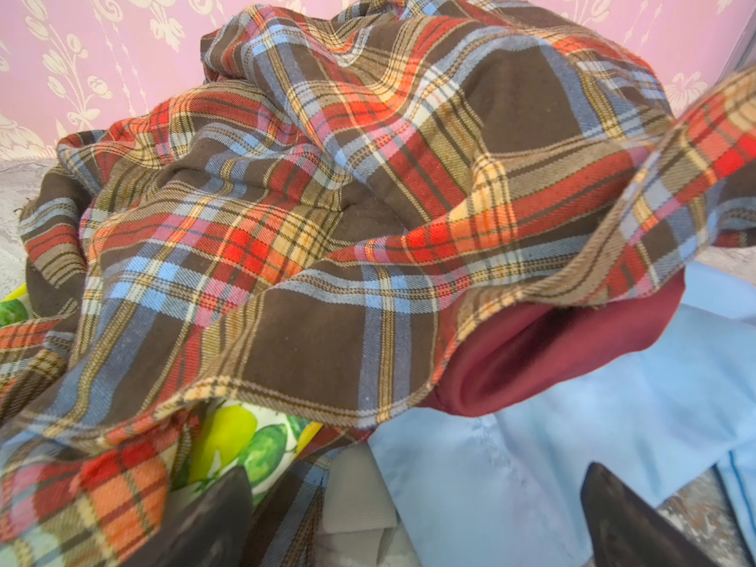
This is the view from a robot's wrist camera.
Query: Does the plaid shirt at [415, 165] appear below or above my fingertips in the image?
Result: above
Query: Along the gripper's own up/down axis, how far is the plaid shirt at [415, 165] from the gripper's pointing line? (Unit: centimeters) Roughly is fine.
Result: up 7 cm
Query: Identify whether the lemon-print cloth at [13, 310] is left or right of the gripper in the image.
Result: left
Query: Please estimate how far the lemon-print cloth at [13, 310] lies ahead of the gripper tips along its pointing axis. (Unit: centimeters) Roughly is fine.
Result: about 11 cm
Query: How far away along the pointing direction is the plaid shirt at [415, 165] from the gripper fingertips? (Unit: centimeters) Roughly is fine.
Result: about 9 cm
